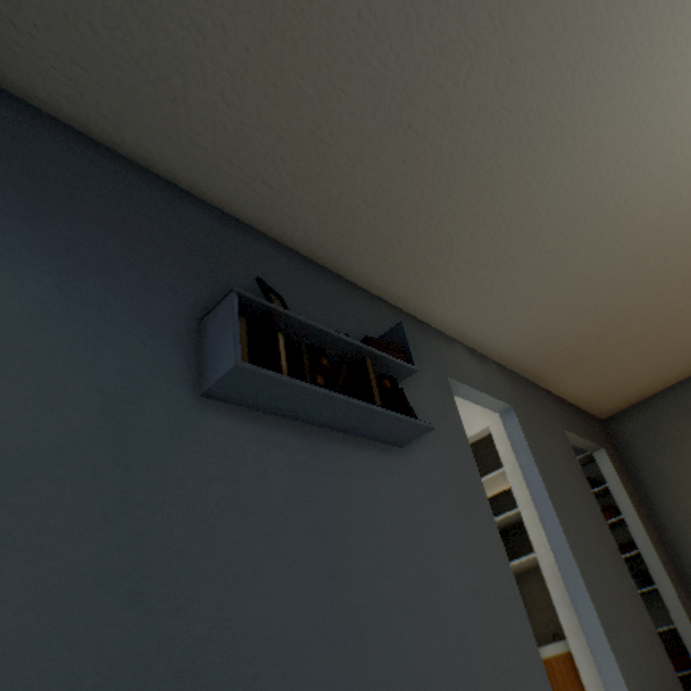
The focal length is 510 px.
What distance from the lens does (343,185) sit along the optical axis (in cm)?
227

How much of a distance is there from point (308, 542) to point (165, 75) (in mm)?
1642

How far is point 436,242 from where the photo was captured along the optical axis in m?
2.65

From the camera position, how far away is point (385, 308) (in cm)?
291

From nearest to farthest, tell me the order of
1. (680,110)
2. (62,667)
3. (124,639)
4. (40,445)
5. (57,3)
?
(62,667), (124,639), (40,445), (57,3), (680,110)

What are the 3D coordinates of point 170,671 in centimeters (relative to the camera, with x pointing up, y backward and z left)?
(-72, -120, 38)

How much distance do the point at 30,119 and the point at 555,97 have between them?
1.97 meters

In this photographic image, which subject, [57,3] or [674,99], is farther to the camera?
[674,99]

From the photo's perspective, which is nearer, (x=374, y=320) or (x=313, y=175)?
(x=313, y=175)

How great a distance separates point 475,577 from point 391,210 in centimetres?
170

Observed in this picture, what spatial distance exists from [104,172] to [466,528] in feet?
6.79

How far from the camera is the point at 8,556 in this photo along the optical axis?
3.65 ft

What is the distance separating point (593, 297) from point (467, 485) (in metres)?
1.69

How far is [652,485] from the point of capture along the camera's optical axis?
15.2ft

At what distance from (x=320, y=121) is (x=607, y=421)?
14.9 ft

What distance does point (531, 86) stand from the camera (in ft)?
6.57

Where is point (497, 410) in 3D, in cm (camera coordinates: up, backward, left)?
(-46, -355, -110)

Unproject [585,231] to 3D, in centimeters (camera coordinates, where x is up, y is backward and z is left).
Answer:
(66, -276, -138)

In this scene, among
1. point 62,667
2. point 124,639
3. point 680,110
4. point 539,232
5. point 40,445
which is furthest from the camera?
point 539,232

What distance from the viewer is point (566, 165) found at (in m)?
2.36

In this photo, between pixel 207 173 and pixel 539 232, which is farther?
pixel 539 232

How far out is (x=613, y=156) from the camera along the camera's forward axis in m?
2.35

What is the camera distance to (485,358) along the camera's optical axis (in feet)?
12.0
